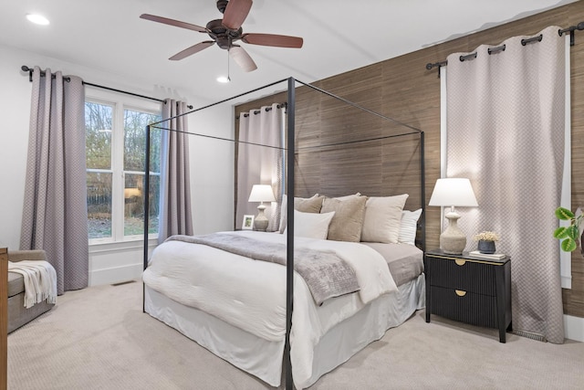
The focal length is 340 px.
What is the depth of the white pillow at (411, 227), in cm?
327.5
